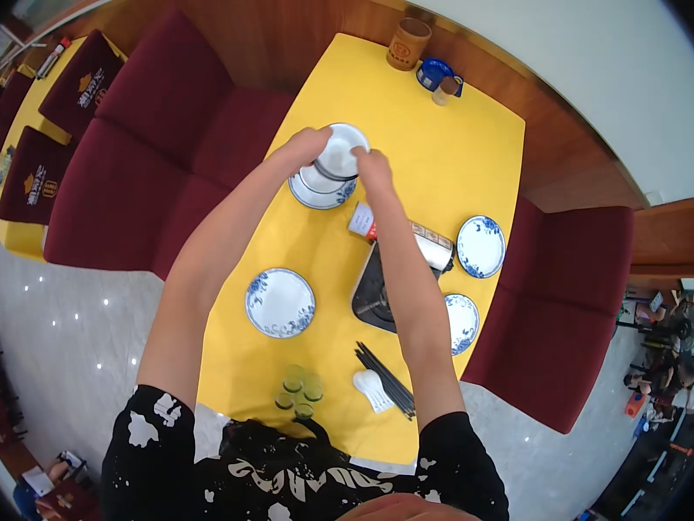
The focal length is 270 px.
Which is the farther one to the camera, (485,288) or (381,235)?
(485,288)

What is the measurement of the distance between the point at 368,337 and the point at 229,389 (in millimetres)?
392

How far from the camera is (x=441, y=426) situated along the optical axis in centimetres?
25.6

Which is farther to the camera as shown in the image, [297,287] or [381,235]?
[297,287]

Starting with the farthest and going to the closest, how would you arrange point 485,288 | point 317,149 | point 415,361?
1. point 485,288
2. point 317,149
3. point 415,361

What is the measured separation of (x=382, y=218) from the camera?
0.406 m

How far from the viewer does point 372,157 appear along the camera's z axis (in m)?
0.421

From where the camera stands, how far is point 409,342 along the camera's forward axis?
356 millimetres

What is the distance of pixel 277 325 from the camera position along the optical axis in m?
0.592

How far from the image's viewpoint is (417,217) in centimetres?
63.5

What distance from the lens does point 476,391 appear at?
145.1 cm

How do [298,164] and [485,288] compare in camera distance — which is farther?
[485,288]

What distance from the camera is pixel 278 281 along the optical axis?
59.0 centimetres

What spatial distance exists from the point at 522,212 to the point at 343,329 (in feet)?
3.073

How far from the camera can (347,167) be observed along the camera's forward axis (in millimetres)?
508

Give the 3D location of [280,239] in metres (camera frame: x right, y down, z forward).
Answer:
(-0.154, -0.050, 0.610)

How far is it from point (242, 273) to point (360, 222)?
30.2 cm

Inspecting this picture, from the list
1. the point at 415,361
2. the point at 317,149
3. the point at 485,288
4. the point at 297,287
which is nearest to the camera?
the point at 415,361

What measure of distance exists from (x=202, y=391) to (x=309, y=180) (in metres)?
0.625

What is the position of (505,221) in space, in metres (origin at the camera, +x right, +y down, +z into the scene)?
(0.448, -0.108, 0.656)

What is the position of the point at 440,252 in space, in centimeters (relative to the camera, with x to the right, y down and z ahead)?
(20.1, -1.8, 55.7)

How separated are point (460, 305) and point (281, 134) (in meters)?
0.631

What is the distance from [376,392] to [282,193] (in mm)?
540
